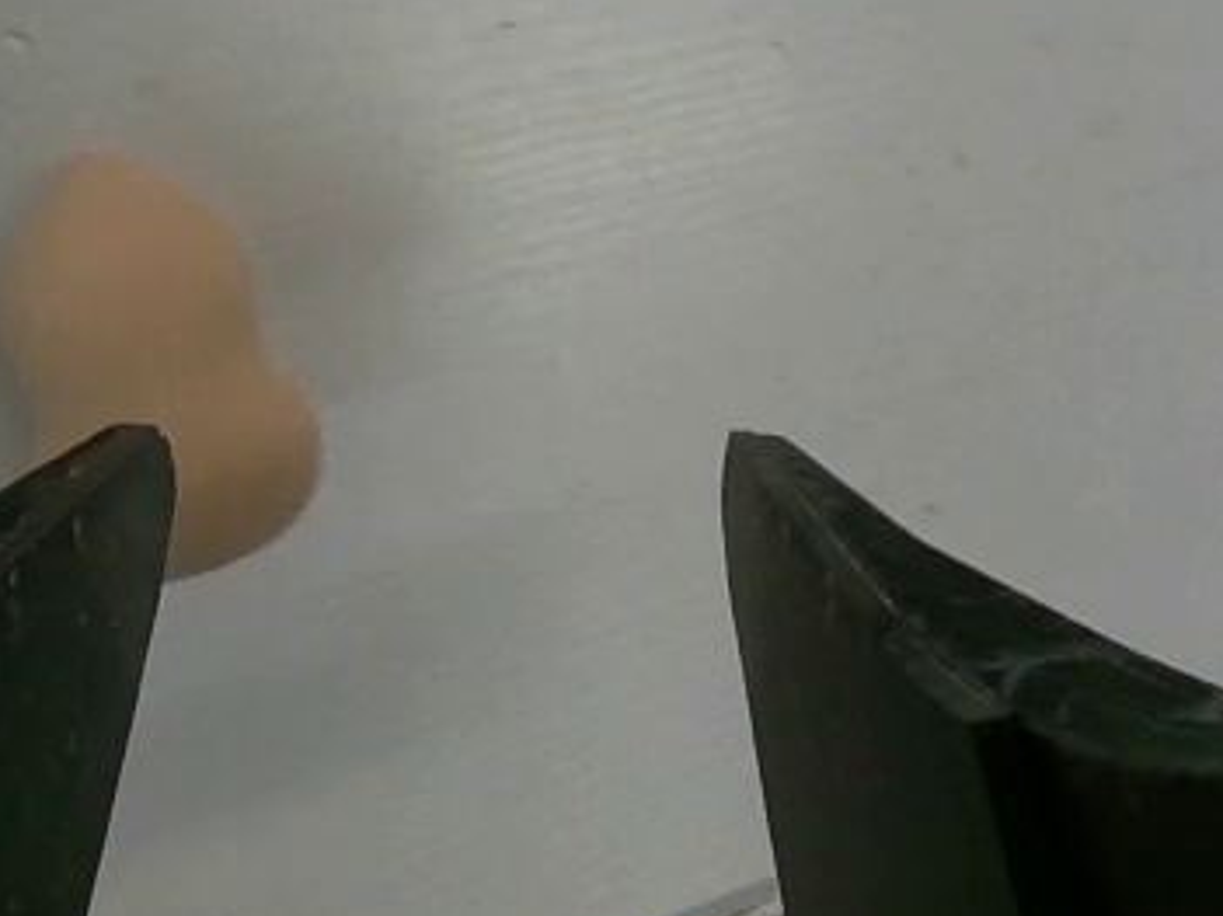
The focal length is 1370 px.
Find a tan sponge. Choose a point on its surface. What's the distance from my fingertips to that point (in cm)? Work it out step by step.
Where the fingertips would meet: at (440, 460), depth ≈ 14.9 cm
Tan sponge: at (151, 356), depth ≈ 17.1 cm
Forward = object depth - fingertip depth = 17.1 - 14.9 = 2.2 cm
Right of the fingertips ≈ -3.7 cm
Down from the fingertips ≈ -1.0 cm
Straight-line distance = sqrt(forward^2 + right^2 + down^2) = sqrt(2.2^2 + (-3.7)^2 + (-1.0)^2) = 4.4 cm
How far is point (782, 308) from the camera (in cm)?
23.0
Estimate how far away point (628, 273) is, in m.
0.220
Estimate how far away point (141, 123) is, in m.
0.191
